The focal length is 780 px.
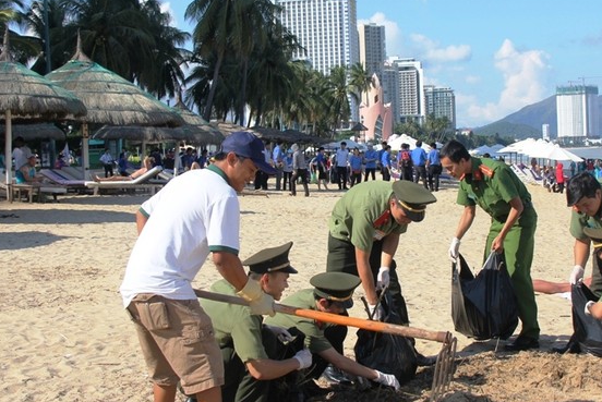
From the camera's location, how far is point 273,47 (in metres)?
46.6

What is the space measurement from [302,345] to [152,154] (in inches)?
1196

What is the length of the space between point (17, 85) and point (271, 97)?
30.1 meters

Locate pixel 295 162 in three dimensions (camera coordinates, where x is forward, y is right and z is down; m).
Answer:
(22.89, -0.17, -1.12)

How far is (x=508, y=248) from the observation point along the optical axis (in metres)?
5.93

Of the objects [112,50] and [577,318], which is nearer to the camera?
[577,318]

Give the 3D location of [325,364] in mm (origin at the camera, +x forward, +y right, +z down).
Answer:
(4745, 150, 986)

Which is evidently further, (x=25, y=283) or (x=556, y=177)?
(x=556, y=177)

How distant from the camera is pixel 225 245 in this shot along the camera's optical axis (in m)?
3.49

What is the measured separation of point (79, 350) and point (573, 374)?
11.9 feet

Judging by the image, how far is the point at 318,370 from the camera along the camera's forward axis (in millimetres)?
4737

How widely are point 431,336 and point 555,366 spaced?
5.28 ft

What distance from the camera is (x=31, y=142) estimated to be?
125ft

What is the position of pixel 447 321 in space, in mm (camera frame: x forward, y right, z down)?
(6951, 1311, 1081)

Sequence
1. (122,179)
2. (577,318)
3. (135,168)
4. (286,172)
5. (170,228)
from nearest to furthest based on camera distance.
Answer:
1. (170,228)
2. (577,318)
3. (122,179)
4. (286,172)
5. (135,168)

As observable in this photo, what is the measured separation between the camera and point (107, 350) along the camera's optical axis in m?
6.08

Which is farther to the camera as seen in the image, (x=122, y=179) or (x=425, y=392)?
(x=122, y=179)

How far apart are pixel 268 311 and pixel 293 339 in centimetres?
64

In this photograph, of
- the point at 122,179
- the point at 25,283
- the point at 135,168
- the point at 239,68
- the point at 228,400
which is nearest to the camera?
the point at 228,400

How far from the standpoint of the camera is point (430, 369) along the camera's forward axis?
5.34m

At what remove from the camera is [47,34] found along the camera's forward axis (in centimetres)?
2747

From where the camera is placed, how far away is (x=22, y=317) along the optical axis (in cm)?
716

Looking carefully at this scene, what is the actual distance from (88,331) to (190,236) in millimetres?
3461
